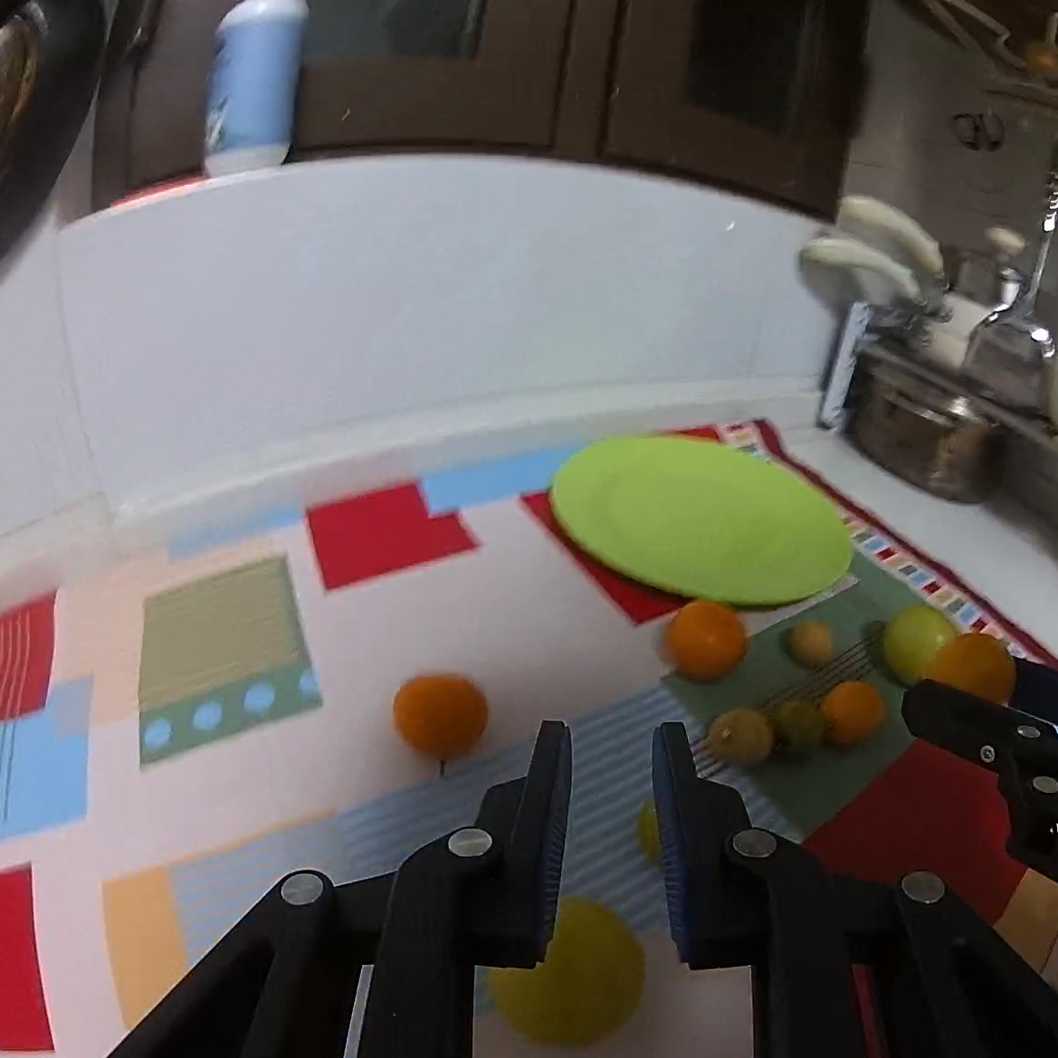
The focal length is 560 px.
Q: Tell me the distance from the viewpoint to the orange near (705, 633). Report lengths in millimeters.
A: ~268 millimeters
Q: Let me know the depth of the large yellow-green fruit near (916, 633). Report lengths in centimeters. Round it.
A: ~28 centimeters
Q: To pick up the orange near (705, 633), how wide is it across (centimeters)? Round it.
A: ~4 centimeters
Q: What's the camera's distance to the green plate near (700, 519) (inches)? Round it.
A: ~16 inches
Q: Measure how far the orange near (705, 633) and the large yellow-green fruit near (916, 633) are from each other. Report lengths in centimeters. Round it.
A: ~13 centimeters
